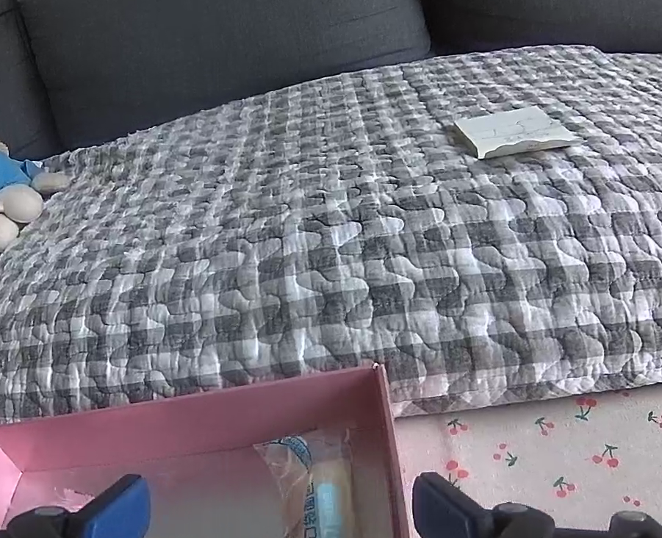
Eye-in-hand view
The distance from the camera to pixel [524, 106] is 47.3 cm.
Pixel [513, 227] appears at a camera distance of 30.8 cm.
The real-world distance between pixel [169, 113] and pixel [183, 531] is approximately 60.5 cm.
From pixel [524, 106] to pixel [358, 204] it is 22.8 cm.
Pixel [513, 227] and pixel [348, 387] are 13.5 cm apart.
